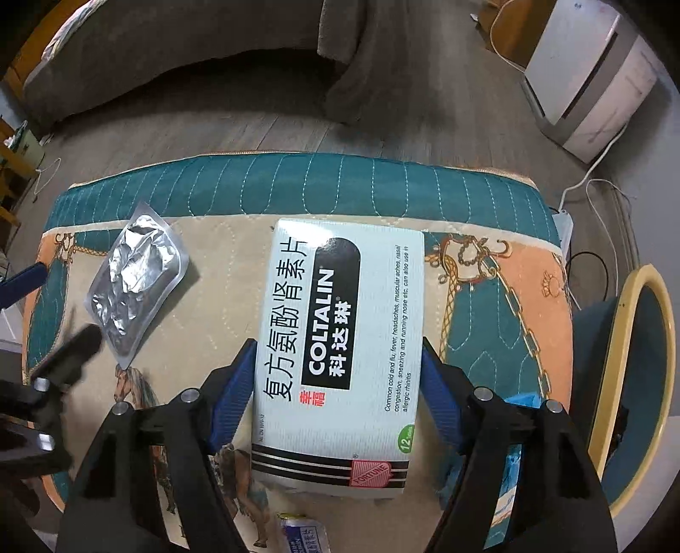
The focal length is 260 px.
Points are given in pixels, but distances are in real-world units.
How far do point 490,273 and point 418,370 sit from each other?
74 mm

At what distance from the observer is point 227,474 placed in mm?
106

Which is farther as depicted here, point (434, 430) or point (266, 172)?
point (266, 172)

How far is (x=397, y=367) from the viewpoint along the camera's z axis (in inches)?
3.87

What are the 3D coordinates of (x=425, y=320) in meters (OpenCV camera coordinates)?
(0.045, 0.022, 0.126)

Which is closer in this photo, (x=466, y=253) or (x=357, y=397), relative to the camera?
(x=357, y=397)

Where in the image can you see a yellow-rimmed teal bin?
(638, 362)

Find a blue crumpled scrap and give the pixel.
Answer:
[521, 402]

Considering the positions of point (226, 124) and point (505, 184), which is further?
point (226, 124)

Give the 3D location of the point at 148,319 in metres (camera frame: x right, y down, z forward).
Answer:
(-0.112, 0.025, 0.126)

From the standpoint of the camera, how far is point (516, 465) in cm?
7.6

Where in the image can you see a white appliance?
(591, 81)

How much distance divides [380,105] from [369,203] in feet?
1.677

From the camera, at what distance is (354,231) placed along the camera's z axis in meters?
0.113

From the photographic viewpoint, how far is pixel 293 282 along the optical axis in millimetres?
108

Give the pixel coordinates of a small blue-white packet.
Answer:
[302,534]

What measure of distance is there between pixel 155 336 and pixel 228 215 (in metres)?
0.087

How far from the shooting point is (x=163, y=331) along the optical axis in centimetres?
12.9

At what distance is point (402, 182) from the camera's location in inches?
5.50

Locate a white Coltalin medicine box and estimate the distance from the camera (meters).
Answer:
(340, 340), 0.102 meters

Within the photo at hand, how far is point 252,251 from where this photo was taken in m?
0.137

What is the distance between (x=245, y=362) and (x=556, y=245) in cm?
20.8
